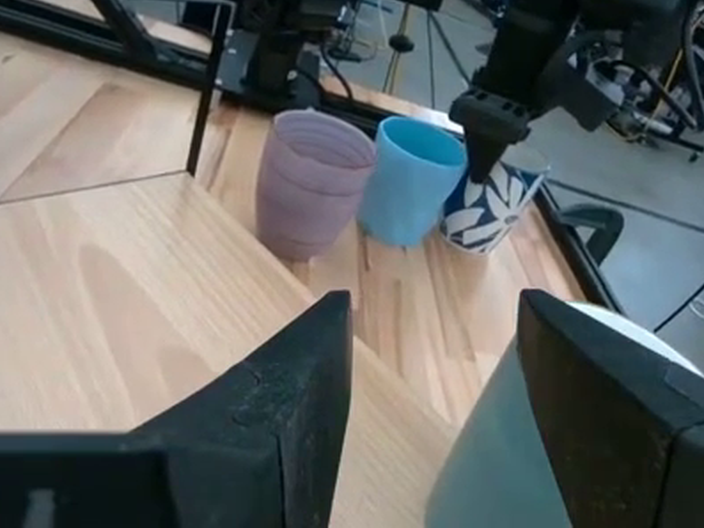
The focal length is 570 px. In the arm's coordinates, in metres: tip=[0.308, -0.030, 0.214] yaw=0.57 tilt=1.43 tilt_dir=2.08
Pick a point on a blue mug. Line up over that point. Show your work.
Blue mug: at (410, 165)
Going straight down, the gripper lands: below the picture
Offset right in the picture: about 0.061 m
Offset up in the picture: about 0.373 m
Picture right, in the arm's axes = (cos(yaw), sin(yaw)) = (cos(0.57), sin(0.57)) = (0.842, 0.540)
Picture up, in the arm's axes = (-sin(yaw), cos(yaw)) = (-0.540, 0.842)
Move = offset right * picture right + offset up * picture up = 0.061 * (0.842, 0.540) + 0.373 * (-0.540, 0.842) = (-0.150, 0.347) m
Goal = tip + move = (0.308, -0.030) + (-0.150, 0.347) = (0.158, 0.317) m
Distance to move = sqrt((-0.150)^2 + 0.347^2) = 0.378 m
Lined up to begin with (within 0.02 m)? 0.378 >= 0.02, so no
